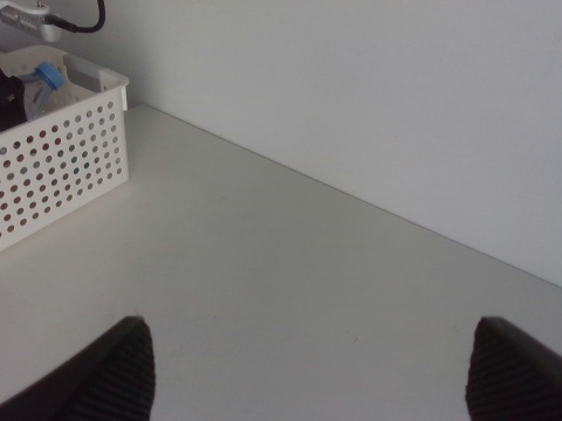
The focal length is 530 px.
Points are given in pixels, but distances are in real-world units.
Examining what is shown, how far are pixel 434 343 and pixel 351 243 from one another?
163mm

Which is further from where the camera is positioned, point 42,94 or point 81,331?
point 42,94

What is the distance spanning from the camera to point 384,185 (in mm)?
680

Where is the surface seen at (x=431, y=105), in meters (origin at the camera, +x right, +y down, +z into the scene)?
(0.166, -0.116, 0.583)

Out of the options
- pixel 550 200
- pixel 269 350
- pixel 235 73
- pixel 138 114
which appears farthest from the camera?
pixel 138 114

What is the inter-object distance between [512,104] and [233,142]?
16.44 inches

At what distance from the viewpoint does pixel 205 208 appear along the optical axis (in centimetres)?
69.0

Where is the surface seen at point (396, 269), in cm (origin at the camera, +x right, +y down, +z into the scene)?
(13.4, 6.9, 61.3)

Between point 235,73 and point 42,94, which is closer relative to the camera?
point 42,94

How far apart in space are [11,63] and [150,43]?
0.648ft

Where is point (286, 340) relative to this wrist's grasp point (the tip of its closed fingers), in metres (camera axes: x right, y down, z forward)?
(-0.003, 0.098, 0.408)

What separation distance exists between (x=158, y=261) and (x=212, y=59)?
0.308 m

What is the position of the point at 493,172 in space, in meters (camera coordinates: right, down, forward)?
(0.233, -0.042, 0.581)

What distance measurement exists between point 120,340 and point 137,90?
2.791ft

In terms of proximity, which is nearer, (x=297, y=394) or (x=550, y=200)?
(x=297, y=394)

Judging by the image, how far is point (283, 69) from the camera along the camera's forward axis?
2.240 feet

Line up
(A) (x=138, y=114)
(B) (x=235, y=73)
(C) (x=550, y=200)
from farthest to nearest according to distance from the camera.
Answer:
1. (A) (x=138, y=114)
2. (B) (x=235, y=73)
3. (C) (x=550, y=200)

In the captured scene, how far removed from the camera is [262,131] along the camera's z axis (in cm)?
76.4

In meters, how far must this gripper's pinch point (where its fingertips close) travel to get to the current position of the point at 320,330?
0.431

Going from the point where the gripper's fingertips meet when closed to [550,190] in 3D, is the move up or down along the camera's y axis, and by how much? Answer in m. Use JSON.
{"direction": "up", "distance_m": 0.053}

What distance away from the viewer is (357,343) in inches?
20.75

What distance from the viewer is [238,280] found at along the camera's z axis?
0.590 m

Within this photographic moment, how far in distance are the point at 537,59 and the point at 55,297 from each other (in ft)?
1.755

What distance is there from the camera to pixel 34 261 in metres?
0.604

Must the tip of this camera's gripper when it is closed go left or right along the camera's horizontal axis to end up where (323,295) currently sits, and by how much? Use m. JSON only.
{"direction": "right", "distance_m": 0.039}

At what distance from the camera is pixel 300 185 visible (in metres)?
0.741

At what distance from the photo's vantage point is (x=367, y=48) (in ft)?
1.953
